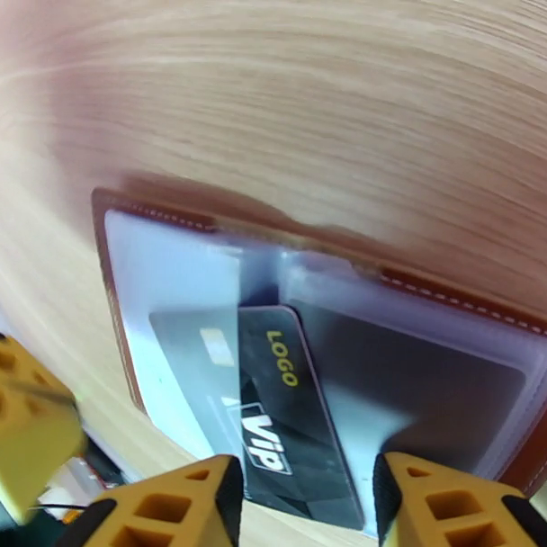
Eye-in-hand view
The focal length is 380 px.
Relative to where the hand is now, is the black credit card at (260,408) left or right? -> left
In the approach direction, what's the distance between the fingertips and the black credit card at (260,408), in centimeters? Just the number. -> 1.8
